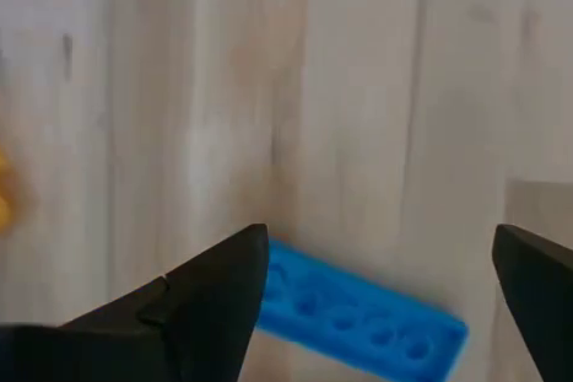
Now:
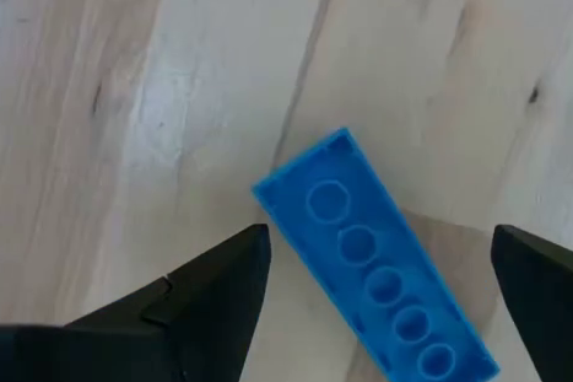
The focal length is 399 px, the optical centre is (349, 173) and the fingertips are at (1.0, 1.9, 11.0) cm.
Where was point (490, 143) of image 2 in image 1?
[570, 111]
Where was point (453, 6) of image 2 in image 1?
[515, 17]
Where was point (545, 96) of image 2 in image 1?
out of view
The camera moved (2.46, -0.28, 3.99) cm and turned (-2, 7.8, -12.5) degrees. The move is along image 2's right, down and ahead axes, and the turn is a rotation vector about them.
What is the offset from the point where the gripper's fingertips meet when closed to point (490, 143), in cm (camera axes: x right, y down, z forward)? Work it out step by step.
In image 1: (570, 111)
Lens distortion: small, but the shift is too small to rely on once the turn is undone
Depth by eye ≈ 13.5 cm
Right of the camera = (x - centre x) * depth / focal length = (490 - 349) * 13.5 / 399 = 4.8 cm
Down from the camera = (y - centre y) * depth / focal length = (143 - 173) * 13.5 / 399 = -1.0 cm
From the fingertips = (right, down, depth) - fingertips = (4.8, -1.0, 13.5) - (1.0, 1.9, 11.0) = (3.8, -2.9, 2.5) cm
Between the fingers? no
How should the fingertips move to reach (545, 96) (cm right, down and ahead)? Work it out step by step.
In image 1: out of view, so can't triangulate
Depth by eye ≈ 13.5 cm
Right of the camera = (x - centre x) * depth / focal length = (545 - 349) * 13.5 / 399 = 6.6 cm
Down from the camera = (y - centre y) * depth / focal length = (96 - 173) * 13.5 / 399 = -2.6 cm
From the fingertips = (right, down, depth) - fingertips = (6.6, -2.6, 13.5) - (1.0, 1.9, 11.0) = (5.6, -4.5, 2.5) cm
Between the fingers? no
